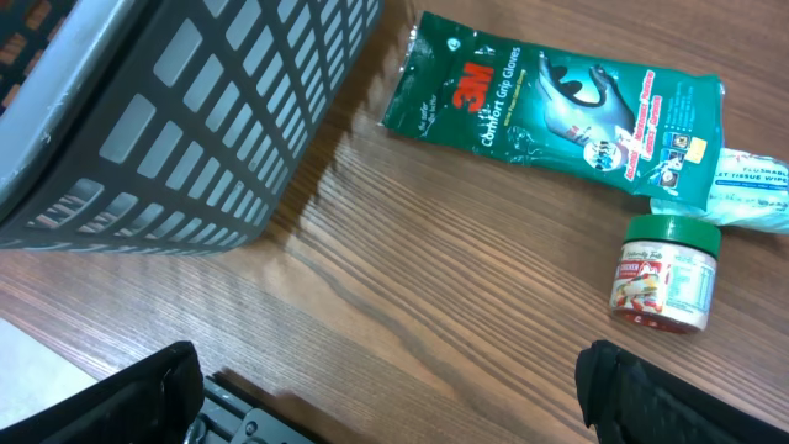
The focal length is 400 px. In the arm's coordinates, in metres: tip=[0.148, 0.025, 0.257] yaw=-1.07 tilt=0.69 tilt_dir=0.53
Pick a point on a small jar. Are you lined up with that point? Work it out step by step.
Small jar: at (663, 281)
Spot straight below the gripper: (400, 331)
Offset right in the image ≈ 0.203 m
Offset up in the image ≈ 0.039 m
Image right, in the arm's axes = (cos(yaw), sin(yaw)) = (cos(-1.07), sin(-1.07)) = (0.480, -0.877)
Image up, in the arm's axes = (-sin(yaw), cos(yaw)) = (0.877, 0.480)
Move = offset right · image right + offset up · image up = 0.203 · (0.480, -0.877) + 0.039 · (0.877, 0.480) = (0.132, -0.159) m
Target = tip + move = (0.148, 0.025) + (0.132, -0.159) = (0.280, -0.134) m
Distance to move = √(0.132² + (-0.159)²) = 0.207 m
Lined up (within 0.02 m)? 0.207 ≥ 0.02, so no
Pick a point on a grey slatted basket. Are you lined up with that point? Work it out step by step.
Grey slatted basket: at (170, 152)
Spot straight below the gripper: (400, 331)
Offset right in the image ≈ -0.105 m
Offset up in the image ≈ 0.085 m
Image right, in the arm's axes = (cos(yaw), sin(yaw)) = (cos(-1.07), sin(-1.07)) = (0.480, -0.877)
Image up, in the arm's axes = (-sin(yaw), cos(yaw)) = (0.877, 0.480)
Move = offset right · image right + offset up · image up = -0.105 · (0.480, -0.877) + 0.085 · (0.877, 0.480) = (0.024, 0.133) m
Target = tip + move = (0.148, 0.025) + (0.024, 0.133) = (0.172, 0.158) m
Distance to move = √(0.024² + 0.133²) = 0.135 m
Lined up (within 0.02 m)? 0.135 ≥ 0.02, so no
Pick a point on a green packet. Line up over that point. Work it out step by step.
Green packet: at (600, 119)
Spot straight below the gripper: (400, 331)
Offset right in the image ≈ 0.185 m
Offset up in the image ≈ 0.192 m
Image right, in the arm's axes = (cos(yaw), sin(yaw)) = (cos(-1.07), sin(-1.07)) = (0.480, -0.877)
Image up, in the arm's axes = (-sin(yaw), cos(yaw)) = (0.877, 0.480)
Move = offset right · image right + offset up · image up = 0.185 · (0.480, -0.877) + 0.192 · (0.877, 0.480) = (0.257, -0.070) m
Target = tip + move = (0.148, 0.025) + (0.257, -0.070) = (0.405, -0.045) m
Distance to move = √(0.257² + (-0.070)²) = 0.266 m
Lined up before moving (within 0.02 m)? 0.266 ≥ 0.02, so no
